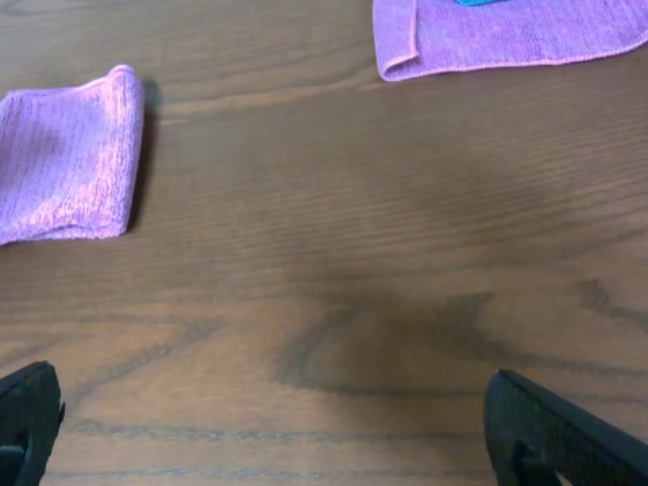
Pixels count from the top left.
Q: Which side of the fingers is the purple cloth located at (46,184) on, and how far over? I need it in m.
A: Maybe 0.173 m left.
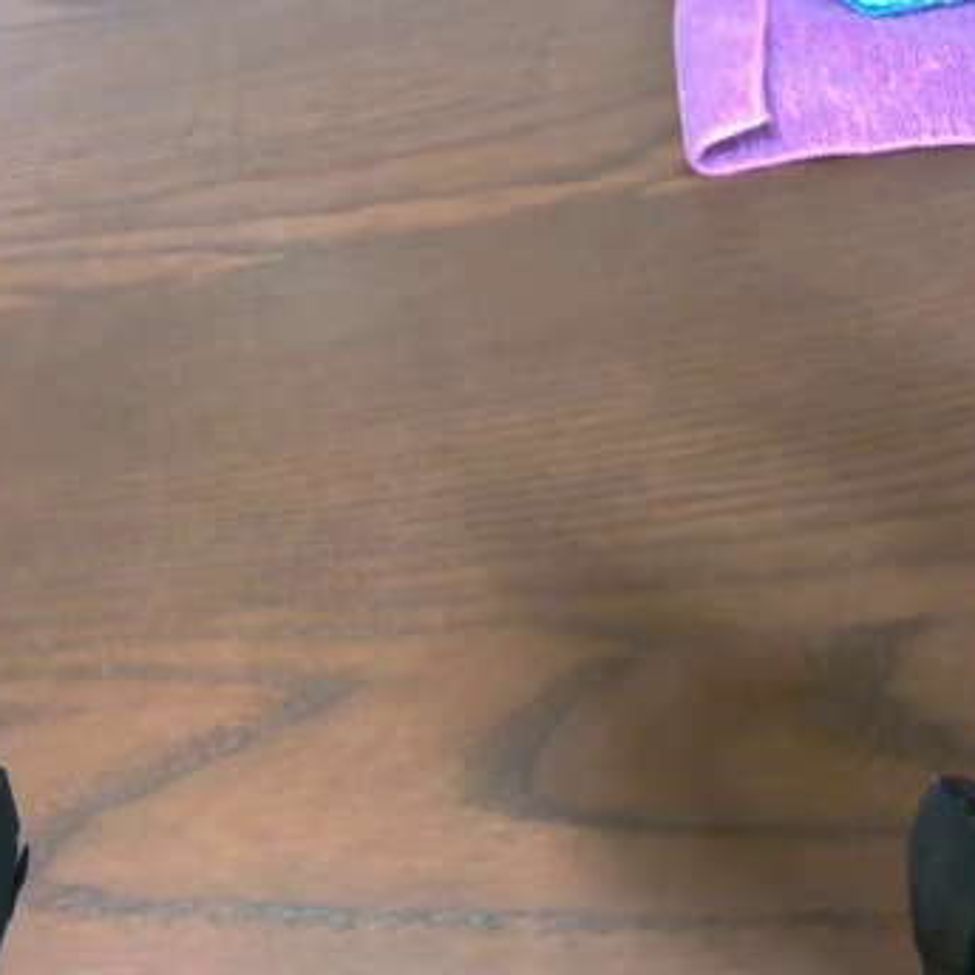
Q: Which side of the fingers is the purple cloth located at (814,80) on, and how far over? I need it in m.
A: Maybe 0.135 m right.
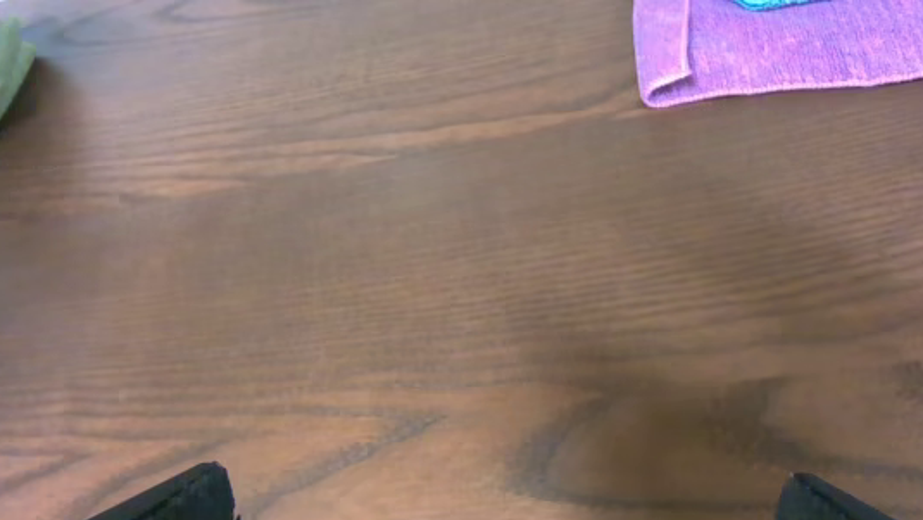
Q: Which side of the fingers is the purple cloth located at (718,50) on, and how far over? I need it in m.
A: Maybe 0.135 m right.
